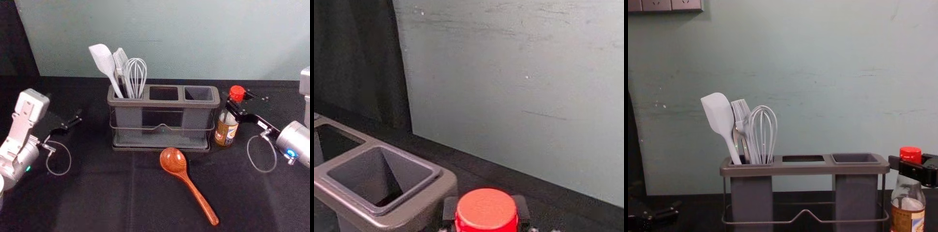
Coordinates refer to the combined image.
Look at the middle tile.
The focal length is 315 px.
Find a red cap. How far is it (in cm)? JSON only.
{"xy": [486, 226], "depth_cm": 12.5}
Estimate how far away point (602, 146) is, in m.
0.695
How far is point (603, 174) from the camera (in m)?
0.716
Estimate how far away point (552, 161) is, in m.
0.786
